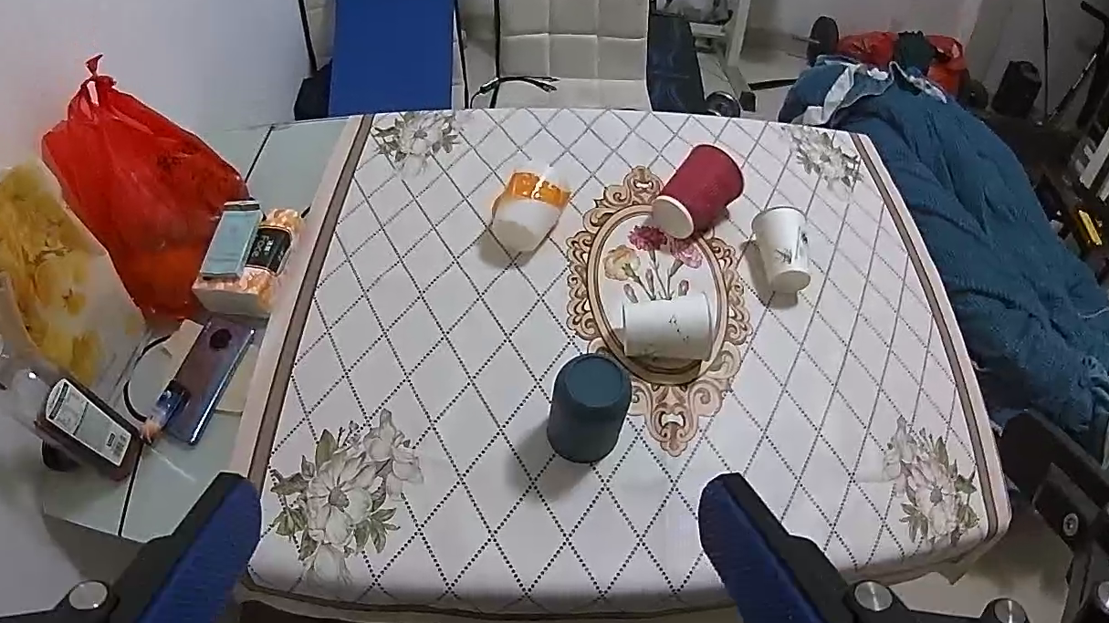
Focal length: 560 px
Does moving the orange-and-white cup at <526, 212> leftward, as the camera sees it, eat into the gap between it and the white cup at <779, 233>? -> No.
If the image were rotated 180 degrees, which side of the orange-and-white cup at <526, 212> would the phone be on, left or right? -> Right.
Suppose the frame gets spun around a half turn. Would the phone then be to the left or right of the white cup at <779, 233>? -> Right.
Panning which way, left or right, would carry the snack bag at <49, 286> out of view before it ever reaches the centre? -> Right.
In pixel coordinates where y counts downward from the top row, which of the phone or the white cup at <779, 233> has the smaller y value? -> The white cup.
